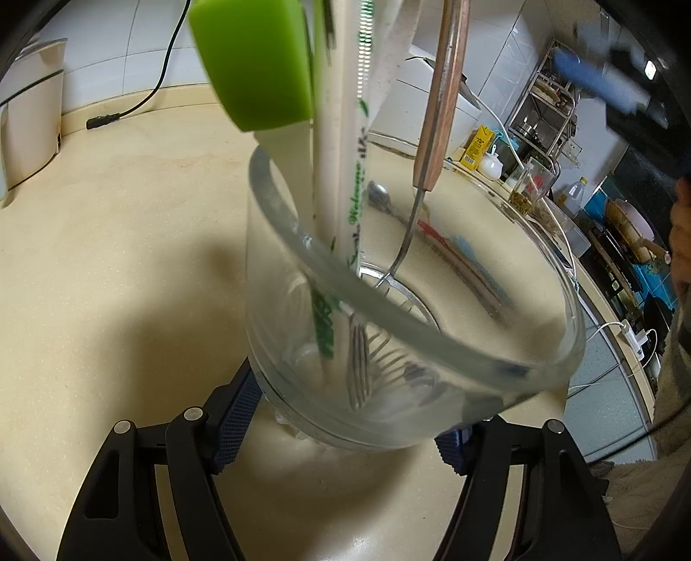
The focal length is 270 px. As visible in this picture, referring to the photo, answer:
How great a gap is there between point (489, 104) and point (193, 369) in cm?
81.3

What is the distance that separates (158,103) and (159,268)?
1.387 feet

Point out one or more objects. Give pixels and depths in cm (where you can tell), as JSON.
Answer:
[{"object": "green spatula", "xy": [255, 65]}, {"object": "clear glass jar", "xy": [432, 345]}, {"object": "loose power cord", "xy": [104, 121]}, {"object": "wooden-handled fork", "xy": [445, 99], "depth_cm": 6.3}, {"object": "metal spoon", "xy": [380, 194]}]

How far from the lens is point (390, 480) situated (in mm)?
105

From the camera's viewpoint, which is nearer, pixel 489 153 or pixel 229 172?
pixel 229 172

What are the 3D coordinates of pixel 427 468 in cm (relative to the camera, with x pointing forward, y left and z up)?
(11.3, -4.8, -9.5)

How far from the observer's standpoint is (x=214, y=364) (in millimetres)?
119

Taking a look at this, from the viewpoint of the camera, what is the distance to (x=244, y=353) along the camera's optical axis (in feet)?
0.42

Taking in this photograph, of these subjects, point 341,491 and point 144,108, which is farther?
point 144,108

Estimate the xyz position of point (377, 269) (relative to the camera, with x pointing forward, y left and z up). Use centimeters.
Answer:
(20.3, -3.0, 1.6)

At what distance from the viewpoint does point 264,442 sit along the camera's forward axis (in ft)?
0.34

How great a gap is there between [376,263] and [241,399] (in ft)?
0.49

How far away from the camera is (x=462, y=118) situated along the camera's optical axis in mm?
348

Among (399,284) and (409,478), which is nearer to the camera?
(409,478)

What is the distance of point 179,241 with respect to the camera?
0.527 feet

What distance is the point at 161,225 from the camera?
0.16 metres

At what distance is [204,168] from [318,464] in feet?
0.90

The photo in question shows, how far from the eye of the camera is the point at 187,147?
0.820 feet
